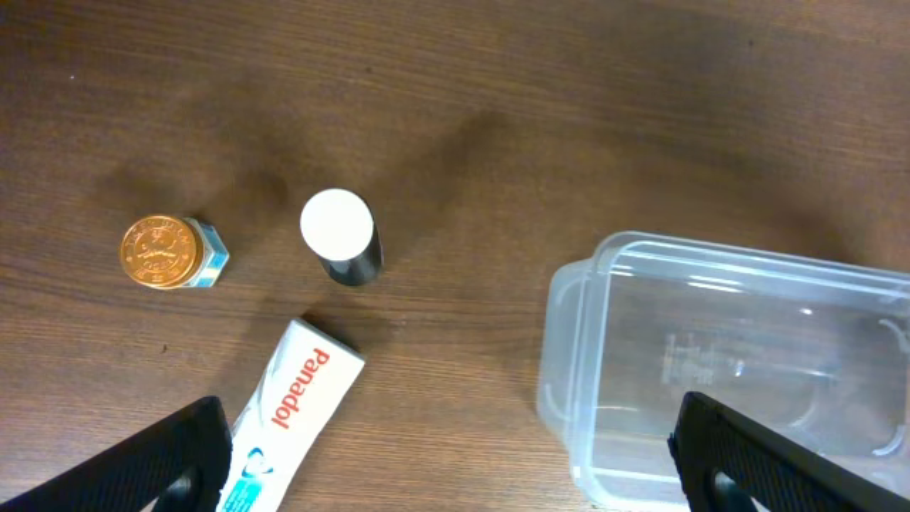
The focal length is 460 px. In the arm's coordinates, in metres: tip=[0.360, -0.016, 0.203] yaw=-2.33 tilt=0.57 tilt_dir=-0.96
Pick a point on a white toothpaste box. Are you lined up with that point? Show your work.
White toothpaste box: pixel (314, 367)
Where the gripper would land: (415, 340)
Offset right in the picture ≈ -0.059 m
Offset up in the picture ≈ -0.013 m
Picture right, in the arm's axes = (cos(yaw), sin(yaw)) = (cos(-2.33), sin(-2.33)) = (-0.688, -0.725)
Picture up, in the arm's axes = (-sin(yaw), cos(yaw)) = (0.725, -0.688)
Move = offset right × picture right + offset up × picture up = -0.059 × (-0.688, -0.725) + (-0.013) × (0.725, -0.688) = (0.031, 0.052) m
Goal = tip + move = (0.360, -0.016) + (0.031, 0.052) = (0.391, 0.036) m
Distance to move = √(0.031² + 0.052²) = 0.061 m
Lined up (within 0.02 m)? 0.061 ≥ 0.02, so no
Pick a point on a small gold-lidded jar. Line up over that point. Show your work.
Small gold-lidded jar: pixel (175, 255)
Where the gripper would land: (415, 340)
Offset right in the picture ≈ -0.130 m
Offset up in the picture ≈ 0.049 m
Picture right, in the arm's axes = (cos(yaw), sin(yaw)) = (cos(-2.33), sin(-2.33)) = (-0.688, -0.725)
Picture up, in the arm's axes = (-sin(yaw), cos(yaw)) = (0.725, -0.688)
Move = offset right × picture right + offset up × picture up = -0.130 × (-0.688, -0.725) + 0.049 × (0.725, -0.688) = (0.125, 0.061) m
Goal = tip + move = (0.360, -0.016) + (0.125, 0.061) = (0.485, 0.045) m
Distance to move = √(0.125² + 0.061²) = 0.139 m
Lined up to begin with (within 0.02 m)? 0.139 ≥ 0.02, so no
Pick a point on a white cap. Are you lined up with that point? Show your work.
White cap: pixel (336, 218)
Where the gripper would land: (415, 340)
Offset right in the picture ≈ -0.039 m
Offset up in the picture ≈ 0.060 m
Picture right, in the arm's axes = (cos(yaw), sin(yaw)) = (cos(-2.33), sin(-2.33)) = (-0.688, -0.725)
Picture up, in the arm's axes = (-sin(yaw), cos(yaw)) = (0.725, -0.688)
Move = offset right × picture right + offset up × picture up = -0.039 × (-0.688, -0.725) + 0.060 × (0.725, -0.688) = (0.070, -0.013) m
Goal = tip + move = (0.360, -0.016) + (0.070, -0.013) = (0.430, -0.029) m
Distance to move = √(0.070² + (-0.013)²) = 0.071 m
Lined up (within 0.02 m)? 0.071 ≥ 0.02, so no
